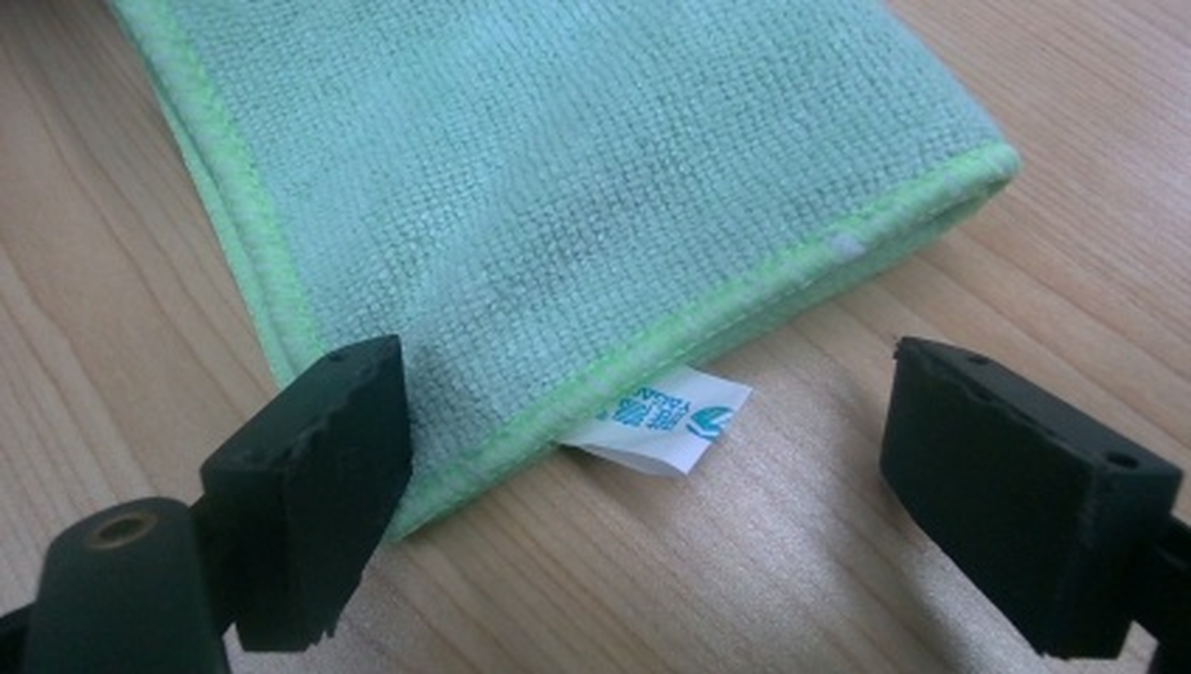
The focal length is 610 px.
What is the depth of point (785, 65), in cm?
9.3
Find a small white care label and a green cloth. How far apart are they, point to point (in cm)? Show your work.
Small white care label: at (650, 433), depth ≈ 8.7 cm
Green cloth: at (560, 189), depth ≈ 9.5 cm
Gap across the image ≈ 3.9 cm
Depth gap = 9.5 − 8.7 = 0.8 cm
Total distance = √(gap across the image² + depth gap²) = √(3.9² + 0.8²) = 4.0 cm
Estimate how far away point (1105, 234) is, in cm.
11.7
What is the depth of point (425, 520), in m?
0.094
